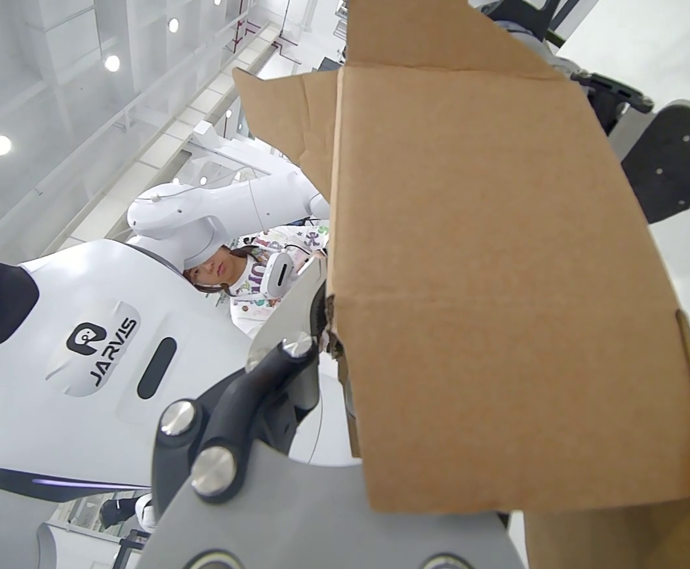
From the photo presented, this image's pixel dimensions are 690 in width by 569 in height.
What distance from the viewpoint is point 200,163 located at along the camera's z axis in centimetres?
521.1

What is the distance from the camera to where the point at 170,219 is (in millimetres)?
478

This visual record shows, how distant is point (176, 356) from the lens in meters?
0.376

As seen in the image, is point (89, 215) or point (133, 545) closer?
point (133, 545)

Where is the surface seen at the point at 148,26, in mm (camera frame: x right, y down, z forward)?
(-2973, -3856, 4100)

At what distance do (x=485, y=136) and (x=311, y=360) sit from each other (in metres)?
0.080

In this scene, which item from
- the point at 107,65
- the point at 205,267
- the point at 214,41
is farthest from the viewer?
the point at 214,41

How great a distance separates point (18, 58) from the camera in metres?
2.982

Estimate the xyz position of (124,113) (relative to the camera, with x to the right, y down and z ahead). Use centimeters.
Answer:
(-341.6, -263.2, 442.5)

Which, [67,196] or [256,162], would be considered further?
[256,162]

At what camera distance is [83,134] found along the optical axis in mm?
4058

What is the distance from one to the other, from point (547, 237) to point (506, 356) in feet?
0.105

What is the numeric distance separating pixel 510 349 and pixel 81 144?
18.799 feet

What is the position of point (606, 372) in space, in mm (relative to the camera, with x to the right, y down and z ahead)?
(54, 18, 63)

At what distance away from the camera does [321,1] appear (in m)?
5.253

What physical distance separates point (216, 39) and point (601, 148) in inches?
299.00

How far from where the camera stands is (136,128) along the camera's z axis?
4742mm

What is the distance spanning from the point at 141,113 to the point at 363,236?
20.970ft

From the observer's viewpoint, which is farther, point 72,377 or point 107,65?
point 107,65

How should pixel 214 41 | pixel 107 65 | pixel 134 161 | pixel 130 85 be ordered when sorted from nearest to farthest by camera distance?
pixel 107 65 < pixel 130 85 < pixel 134 161 < pixel 214 41

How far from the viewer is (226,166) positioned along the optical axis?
17.341ft

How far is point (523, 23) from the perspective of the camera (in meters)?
0.177

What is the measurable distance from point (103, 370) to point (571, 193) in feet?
1.305
